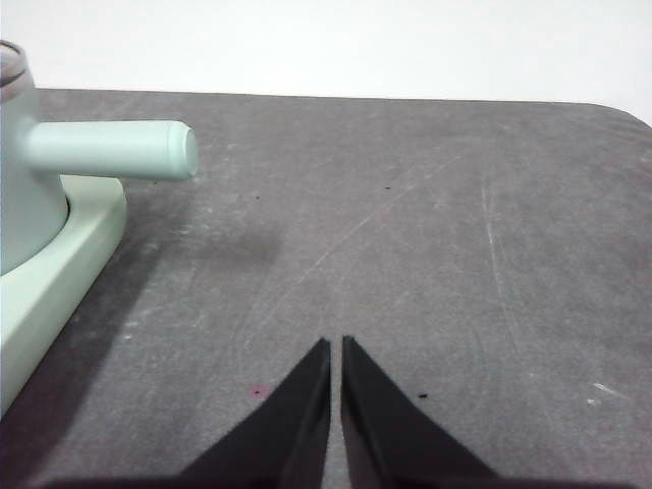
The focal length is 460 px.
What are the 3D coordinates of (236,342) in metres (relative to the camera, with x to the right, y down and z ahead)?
(-0.058, 0.060, 0.276)

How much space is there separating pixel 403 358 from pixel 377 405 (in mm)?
191

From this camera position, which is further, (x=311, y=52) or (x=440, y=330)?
(x=311, y=52)

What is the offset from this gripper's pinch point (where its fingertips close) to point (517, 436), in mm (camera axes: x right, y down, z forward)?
(90, 67, 107)

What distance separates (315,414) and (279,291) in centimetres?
22.7

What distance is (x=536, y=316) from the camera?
30.3 cm

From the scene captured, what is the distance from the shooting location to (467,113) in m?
0.636

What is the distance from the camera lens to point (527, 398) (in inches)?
9.82

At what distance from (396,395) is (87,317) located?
25.9cm

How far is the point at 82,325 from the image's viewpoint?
0.925 feet

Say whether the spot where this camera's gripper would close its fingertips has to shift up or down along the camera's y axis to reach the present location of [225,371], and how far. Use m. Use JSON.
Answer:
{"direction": "down", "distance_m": 0.042}

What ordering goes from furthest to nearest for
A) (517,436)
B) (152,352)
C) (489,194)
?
(489,194) > (152,352) > (517,436)

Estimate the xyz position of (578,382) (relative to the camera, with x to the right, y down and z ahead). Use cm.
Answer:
(13.7, 7.9, 26.0)

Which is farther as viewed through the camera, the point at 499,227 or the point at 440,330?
the point at 499,227

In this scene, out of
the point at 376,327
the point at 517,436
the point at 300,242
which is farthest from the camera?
the point at 300,242

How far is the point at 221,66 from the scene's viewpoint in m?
0.662

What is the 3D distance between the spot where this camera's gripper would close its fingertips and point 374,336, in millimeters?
165

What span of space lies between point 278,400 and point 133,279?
0.265 metres

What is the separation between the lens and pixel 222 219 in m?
0.389

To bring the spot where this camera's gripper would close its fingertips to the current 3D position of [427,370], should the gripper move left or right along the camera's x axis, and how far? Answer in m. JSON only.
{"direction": "right", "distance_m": 0.052}

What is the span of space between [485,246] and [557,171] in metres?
0.184

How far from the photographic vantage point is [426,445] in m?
0.073

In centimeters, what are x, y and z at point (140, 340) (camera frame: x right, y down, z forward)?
(-11.5, 5.8, 27.4)

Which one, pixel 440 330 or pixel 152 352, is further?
pixel 440 330

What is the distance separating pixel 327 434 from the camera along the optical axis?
11.3cm

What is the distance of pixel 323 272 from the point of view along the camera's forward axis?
0.335 metres

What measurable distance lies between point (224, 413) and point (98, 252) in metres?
0.127
